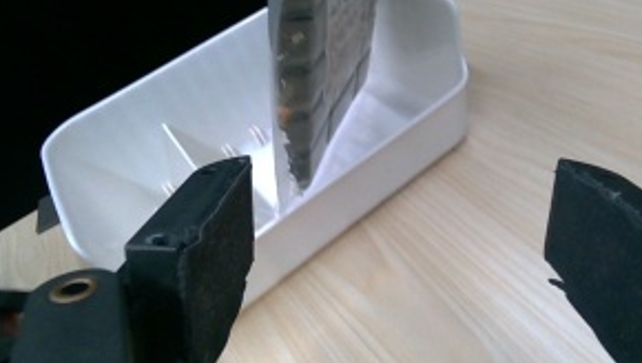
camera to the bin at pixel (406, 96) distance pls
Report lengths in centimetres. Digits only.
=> 35.3
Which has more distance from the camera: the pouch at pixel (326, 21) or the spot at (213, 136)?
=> spot at (213, 136)
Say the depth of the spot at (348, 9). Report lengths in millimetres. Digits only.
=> 244
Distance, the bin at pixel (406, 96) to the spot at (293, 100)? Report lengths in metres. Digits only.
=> 0.152
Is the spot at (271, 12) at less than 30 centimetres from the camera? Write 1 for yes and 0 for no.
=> 1
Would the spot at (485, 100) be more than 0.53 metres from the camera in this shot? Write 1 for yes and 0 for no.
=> 0
